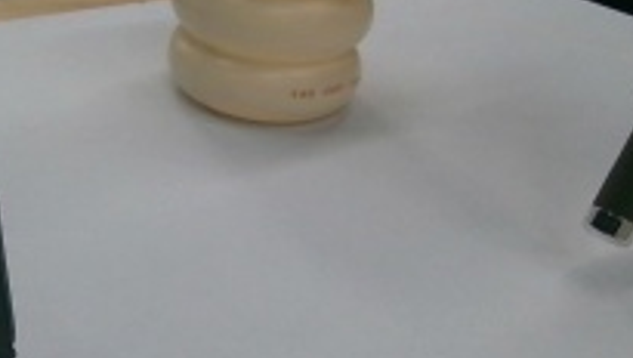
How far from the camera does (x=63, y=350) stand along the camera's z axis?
0.19m

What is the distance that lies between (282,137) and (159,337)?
14.5 centimetres

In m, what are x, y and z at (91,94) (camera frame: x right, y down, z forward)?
(-0.115, -0.043, 0.335)

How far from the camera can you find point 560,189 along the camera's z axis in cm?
32.5

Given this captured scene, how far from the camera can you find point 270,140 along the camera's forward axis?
32.3cm

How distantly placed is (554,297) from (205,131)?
17.1cm

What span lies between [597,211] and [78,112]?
0.764 feet

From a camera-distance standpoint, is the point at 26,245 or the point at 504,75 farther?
the point at 504,75

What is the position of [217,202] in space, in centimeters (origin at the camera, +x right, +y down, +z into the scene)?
(-4.1, 1.0, 27.2)

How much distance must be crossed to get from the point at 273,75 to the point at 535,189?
0.13 metres

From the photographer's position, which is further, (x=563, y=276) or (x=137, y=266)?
(x=563, y=276)

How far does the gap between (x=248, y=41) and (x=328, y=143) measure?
0.06m

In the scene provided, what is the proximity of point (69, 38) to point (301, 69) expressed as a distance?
161 millimetres

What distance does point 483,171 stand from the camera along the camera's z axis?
0.33m

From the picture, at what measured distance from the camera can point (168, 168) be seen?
11.33 inches

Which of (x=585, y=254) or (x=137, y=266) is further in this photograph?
(x=585, y=254)

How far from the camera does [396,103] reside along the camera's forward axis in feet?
1.25

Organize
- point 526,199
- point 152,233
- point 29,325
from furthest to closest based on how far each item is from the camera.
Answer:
point 526,199 → point 152,233 → point 29,325

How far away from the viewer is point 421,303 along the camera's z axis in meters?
0.24

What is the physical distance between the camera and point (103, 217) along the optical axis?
251 millimetres

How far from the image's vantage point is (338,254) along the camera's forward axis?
10.02 inches

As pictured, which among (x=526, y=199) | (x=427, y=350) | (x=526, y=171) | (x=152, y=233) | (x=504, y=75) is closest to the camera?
(x=427, y=350)

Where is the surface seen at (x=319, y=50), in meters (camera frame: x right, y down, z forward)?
(0.001, -0.059, 0.315)
